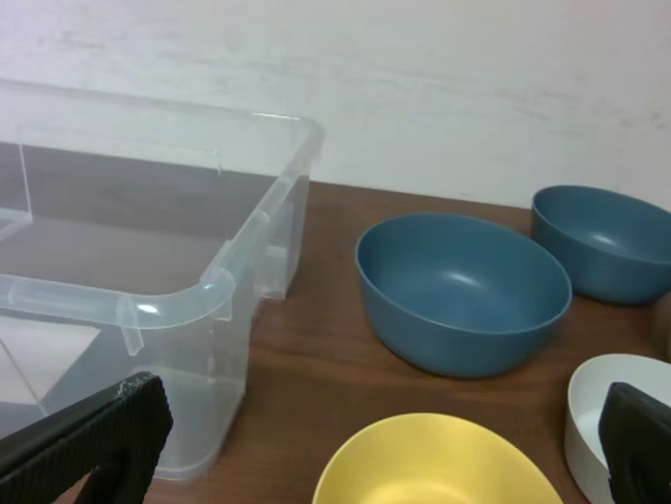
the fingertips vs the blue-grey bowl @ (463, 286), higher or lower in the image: lower
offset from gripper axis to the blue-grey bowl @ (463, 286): 7.8 cm right, then 13.7 cm down
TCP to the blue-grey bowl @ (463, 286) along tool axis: 30.3 cm
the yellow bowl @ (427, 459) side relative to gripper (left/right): right
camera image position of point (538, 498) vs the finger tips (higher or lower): lower
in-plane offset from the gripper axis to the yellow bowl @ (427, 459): 2.7 cm right, then 13.9 cm down
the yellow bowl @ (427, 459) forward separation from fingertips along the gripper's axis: 10.9 cm
